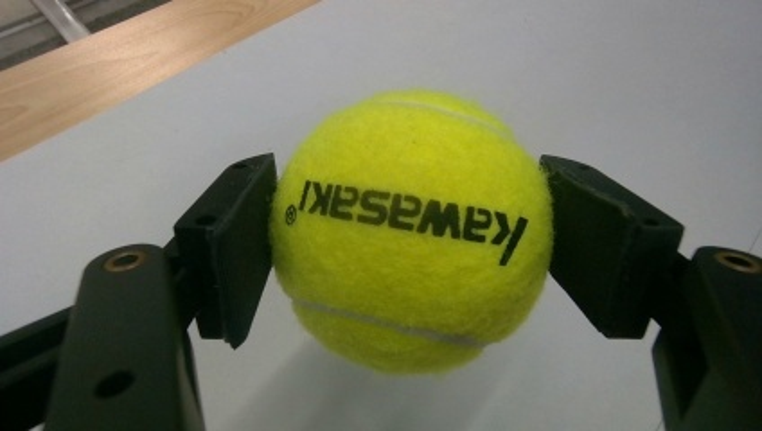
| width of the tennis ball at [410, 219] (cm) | 6.7 |
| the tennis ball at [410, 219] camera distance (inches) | 3.2 |
